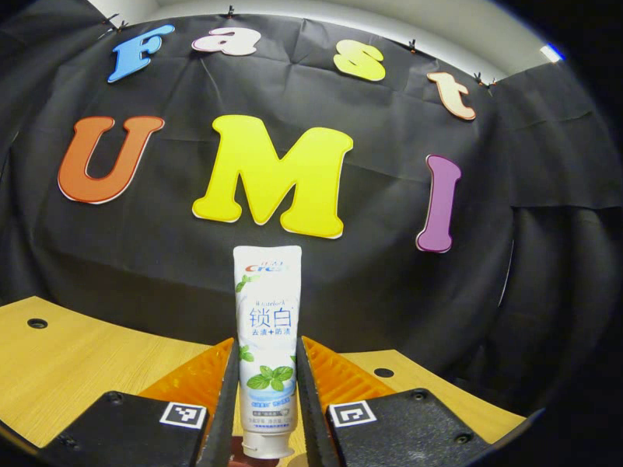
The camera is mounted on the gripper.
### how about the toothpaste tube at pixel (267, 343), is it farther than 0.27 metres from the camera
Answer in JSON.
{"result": false}

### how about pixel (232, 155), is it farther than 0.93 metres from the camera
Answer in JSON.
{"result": false}

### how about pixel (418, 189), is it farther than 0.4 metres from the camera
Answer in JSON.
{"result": true}

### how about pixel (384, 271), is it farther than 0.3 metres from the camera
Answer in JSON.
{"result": true}

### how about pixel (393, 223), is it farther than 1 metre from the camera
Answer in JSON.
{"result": false}

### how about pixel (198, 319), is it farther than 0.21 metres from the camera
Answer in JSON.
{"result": true}

